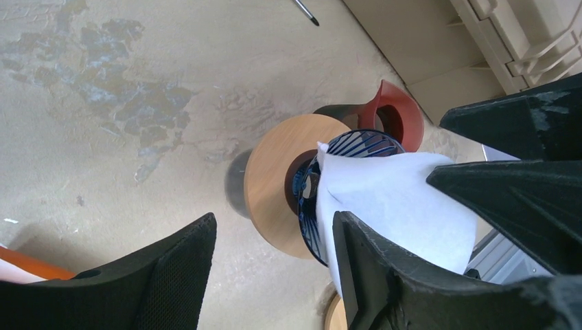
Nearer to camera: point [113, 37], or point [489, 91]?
In the depth comparison of point [113, 37] and point [489, 91], the closer one is point [113, 37].
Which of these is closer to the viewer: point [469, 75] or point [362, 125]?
When point [469, 75] and point [362, 125] are compared by distance to the camera, the closer is point [362, 125].
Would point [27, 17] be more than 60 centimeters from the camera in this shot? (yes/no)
No
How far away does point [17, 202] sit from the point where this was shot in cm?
Point [17, 202] is at a depth of 27 centimeters.
